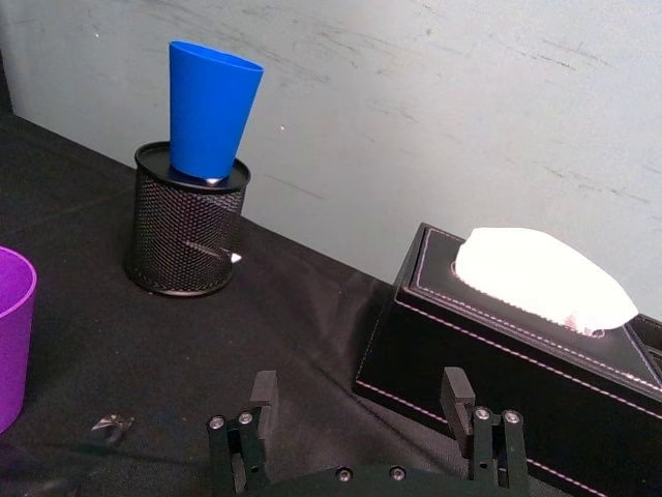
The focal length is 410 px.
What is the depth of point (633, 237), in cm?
56.5
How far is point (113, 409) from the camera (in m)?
0.224
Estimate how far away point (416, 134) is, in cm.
61.6
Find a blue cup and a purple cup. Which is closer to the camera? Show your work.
Blue cup: at (214, 83), depth ≈ 25.3 cm
Purple cup: at (17, 271), depth ≈ 19.1 cm
Depths: 19.1 < 25.3
Closer to the camera: purple cup
